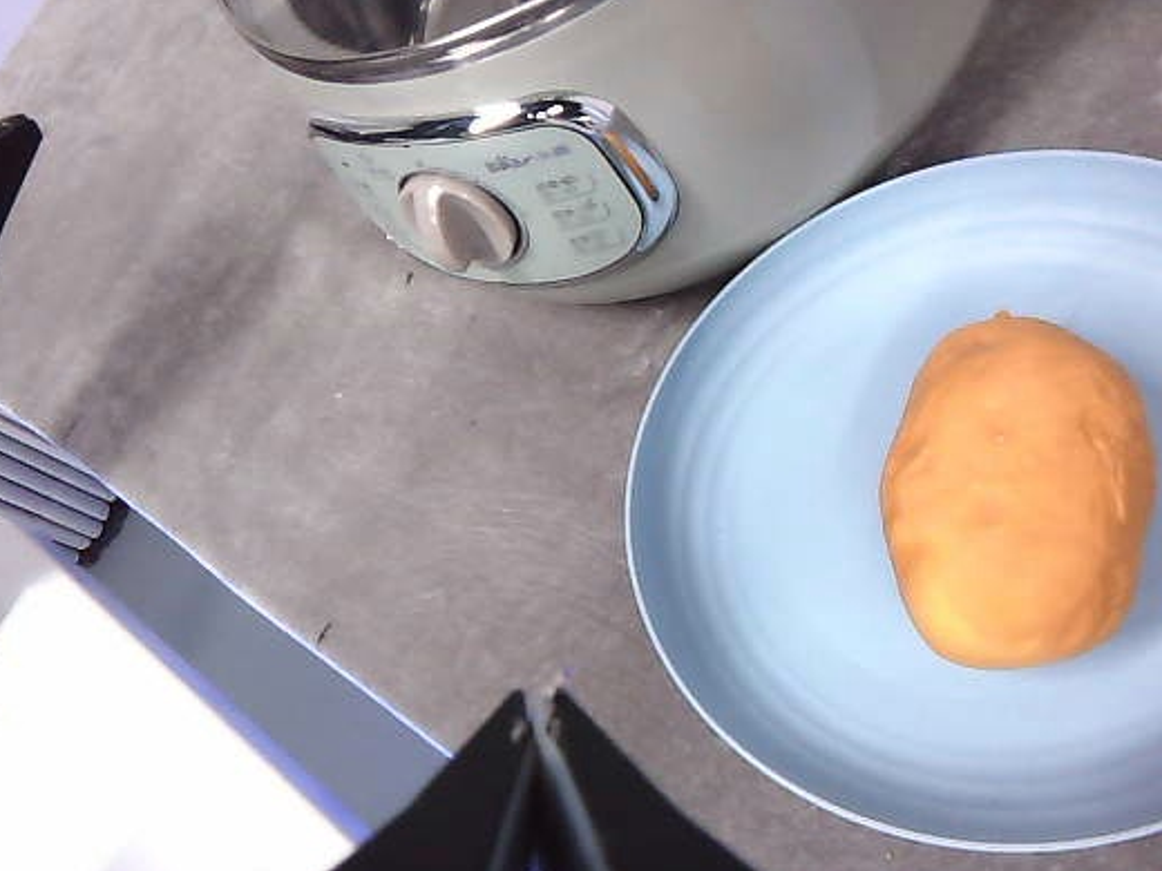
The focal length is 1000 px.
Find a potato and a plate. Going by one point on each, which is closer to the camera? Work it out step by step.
Potato: at (1020, 474), depth ≈ 23.2 cm
Plate: at (776, 619), depth ≈ 30.3 cm
Compare the depths: 23.2 < 30.3
Closer: potato
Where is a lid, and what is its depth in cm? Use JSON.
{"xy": [325, 39], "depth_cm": 32.4}
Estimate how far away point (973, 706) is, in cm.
27.0
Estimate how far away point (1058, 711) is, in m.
0.26
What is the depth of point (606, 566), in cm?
34.2
